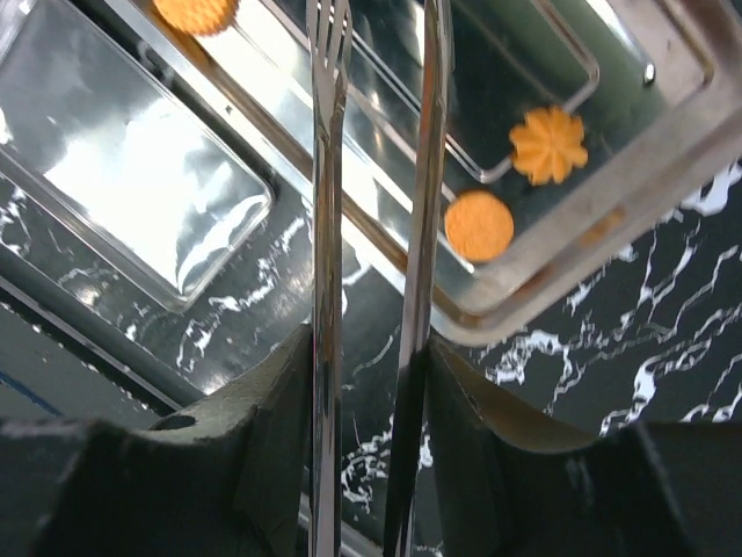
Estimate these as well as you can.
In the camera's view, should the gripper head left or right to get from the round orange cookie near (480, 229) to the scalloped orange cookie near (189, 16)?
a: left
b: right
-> a
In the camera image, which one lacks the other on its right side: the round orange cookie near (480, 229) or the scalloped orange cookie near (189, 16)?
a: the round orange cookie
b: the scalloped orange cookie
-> a
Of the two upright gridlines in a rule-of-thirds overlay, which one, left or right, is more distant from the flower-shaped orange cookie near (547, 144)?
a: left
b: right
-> a
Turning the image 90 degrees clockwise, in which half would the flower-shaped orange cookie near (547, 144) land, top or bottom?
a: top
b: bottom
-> b
